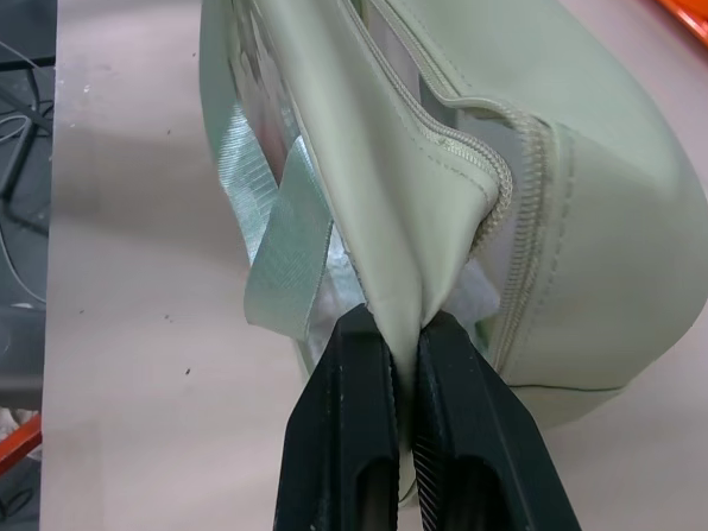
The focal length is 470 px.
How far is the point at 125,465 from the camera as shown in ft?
0.634

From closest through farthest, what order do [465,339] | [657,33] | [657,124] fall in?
1. [465,339]
2. [657,124]
3. [657,33]

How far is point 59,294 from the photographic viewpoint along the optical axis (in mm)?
239

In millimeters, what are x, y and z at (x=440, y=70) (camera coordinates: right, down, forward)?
(19, -43, 105)

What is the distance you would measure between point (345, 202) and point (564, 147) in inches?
1.49

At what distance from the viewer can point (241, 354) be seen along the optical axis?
0.216 meters

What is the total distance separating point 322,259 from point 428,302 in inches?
1.83

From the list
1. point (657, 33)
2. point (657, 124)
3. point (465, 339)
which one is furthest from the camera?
point (657, 33)

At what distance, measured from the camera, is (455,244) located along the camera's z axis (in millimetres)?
83

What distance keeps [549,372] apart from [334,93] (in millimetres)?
78

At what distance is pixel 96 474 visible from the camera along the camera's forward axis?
0.192 m

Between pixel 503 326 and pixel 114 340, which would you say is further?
pixel 114 340

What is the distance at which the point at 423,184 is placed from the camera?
89mm

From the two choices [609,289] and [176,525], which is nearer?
[609,289]

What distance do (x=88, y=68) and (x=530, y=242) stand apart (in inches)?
14.85

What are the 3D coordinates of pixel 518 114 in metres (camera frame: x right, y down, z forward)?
(0.028, -0.026, 0.080)

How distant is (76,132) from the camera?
12.12 inches

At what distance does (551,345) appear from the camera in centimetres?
10.1

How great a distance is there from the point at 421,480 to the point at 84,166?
0.978 feet

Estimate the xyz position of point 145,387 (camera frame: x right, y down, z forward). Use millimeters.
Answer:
(-95, 56, 210)

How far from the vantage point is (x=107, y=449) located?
0.197 meters

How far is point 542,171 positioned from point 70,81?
0.373 m

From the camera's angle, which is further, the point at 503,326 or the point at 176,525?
the point at 176,525
